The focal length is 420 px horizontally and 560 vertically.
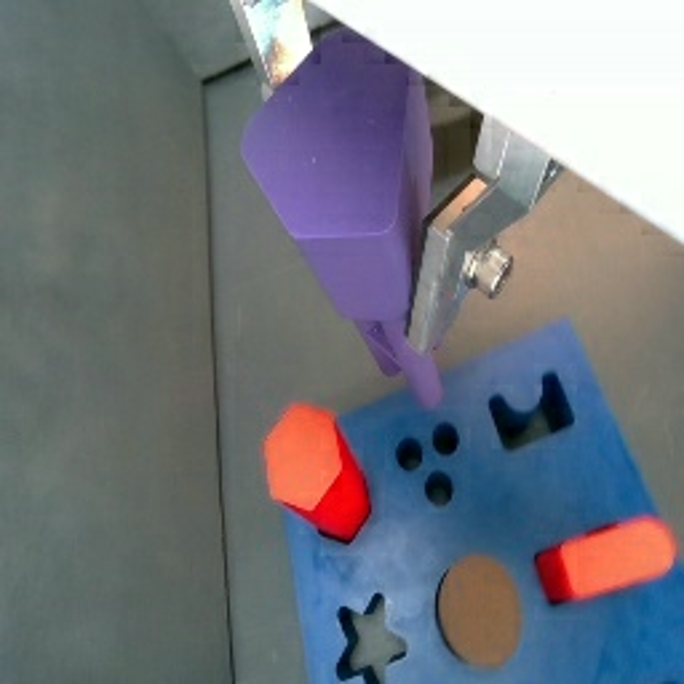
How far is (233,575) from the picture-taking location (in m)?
0.343

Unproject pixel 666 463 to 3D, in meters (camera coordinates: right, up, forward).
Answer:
(0.245, -0.066, 0.305)

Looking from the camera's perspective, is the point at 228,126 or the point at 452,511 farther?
the point at 228,126

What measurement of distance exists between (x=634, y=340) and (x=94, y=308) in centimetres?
44.7

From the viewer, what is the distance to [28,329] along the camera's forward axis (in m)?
0.313

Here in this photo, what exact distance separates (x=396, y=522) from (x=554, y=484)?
104mm

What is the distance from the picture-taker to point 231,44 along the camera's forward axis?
529 mm

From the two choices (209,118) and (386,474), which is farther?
(209,118)

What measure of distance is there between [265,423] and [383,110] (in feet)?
0.945

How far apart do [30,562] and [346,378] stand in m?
0.248

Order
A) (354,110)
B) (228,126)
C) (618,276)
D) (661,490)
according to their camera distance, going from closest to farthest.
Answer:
(354,110) → (661,490) → (618,276) → (228,126)

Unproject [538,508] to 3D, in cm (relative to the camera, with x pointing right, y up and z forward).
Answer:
(13.2, -7.9, 26.8)

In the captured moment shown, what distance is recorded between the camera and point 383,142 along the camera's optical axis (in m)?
0.121

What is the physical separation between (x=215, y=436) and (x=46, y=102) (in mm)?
284

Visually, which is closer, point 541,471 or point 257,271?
point 541,471

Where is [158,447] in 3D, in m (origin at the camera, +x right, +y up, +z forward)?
(-0.144, -0.063, 0.343)

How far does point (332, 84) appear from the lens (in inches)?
5.23

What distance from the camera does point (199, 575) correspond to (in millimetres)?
327

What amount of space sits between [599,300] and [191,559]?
0.373 meters

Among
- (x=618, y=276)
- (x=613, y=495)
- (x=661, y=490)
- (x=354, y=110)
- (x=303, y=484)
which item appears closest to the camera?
(x=354, y=110)

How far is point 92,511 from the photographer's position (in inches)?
11.70

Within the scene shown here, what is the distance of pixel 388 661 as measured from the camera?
0.287 metres

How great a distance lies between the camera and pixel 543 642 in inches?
9.63
